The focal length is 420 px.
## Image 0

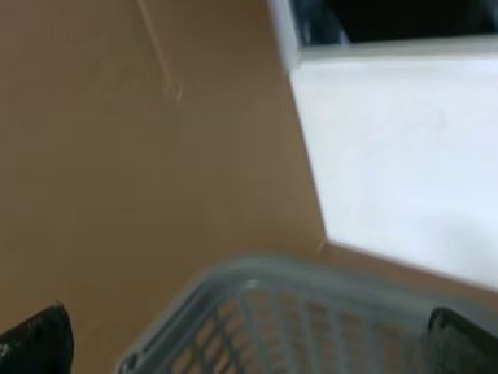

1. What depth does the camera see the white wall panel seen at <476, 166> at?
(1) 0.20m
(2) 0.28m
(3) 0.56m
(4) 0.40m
3
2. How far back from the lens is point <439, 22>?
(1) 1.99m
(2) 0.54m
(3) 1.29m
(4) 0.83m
2
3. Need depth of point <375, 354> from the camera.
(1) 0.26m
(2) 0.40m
2
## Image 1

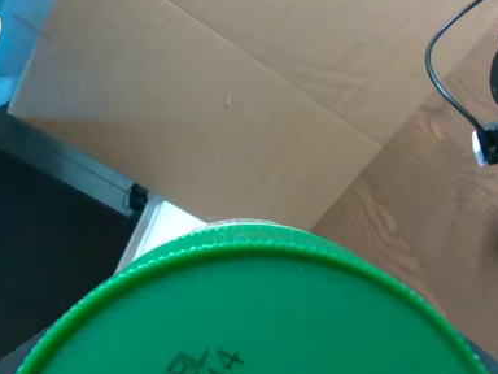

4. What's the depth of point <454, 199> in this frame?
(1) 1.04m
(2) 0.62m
2
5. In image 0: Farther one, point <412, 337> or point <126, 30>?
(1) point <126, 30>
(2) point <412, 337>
1
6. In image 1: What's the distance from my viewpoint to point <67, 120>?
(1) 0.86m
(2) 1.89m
1
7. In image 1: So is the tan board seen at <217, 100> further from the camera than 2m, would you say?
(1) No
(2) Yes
1
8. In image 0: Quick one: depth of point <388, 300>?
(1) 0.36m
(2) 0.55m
1
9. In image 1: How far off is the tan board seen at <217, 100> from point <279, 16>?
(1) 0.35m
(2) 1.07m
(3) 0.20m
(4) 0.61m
3
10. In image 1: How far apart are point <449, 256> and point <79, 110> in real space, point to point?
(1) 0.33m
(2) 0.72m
2
